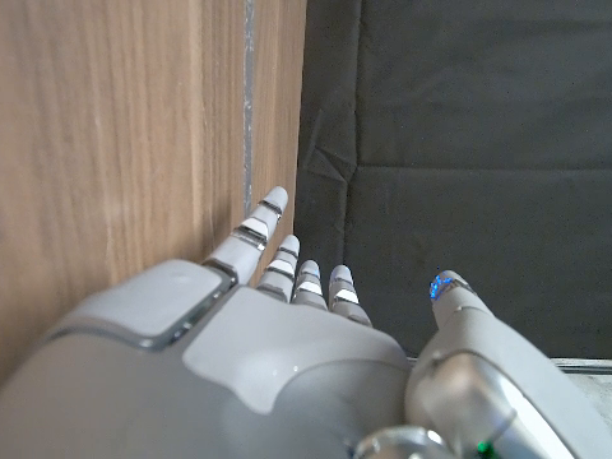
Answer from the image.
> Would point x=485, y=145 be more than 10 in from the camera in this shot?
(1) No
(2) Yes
(2) Yes
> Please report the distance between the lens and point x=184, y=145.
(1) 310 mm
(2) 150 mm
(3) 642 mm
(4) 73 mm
(2) 150 mm
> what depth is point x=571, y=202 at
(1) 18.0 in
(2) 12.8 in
(1) 18.0 in
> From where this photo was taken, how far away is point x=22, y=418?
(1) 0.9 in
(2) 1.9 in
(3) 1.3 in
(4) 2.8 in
(2) 1.9 in
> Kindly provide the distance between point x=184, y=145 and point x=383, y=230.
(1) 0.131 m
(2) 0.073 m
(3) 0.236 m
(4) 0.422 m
(4) 0.422 m
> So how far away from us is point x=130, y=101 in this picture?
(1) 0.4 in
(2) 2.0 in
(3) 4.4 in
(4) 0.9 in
(3) 4.4 in
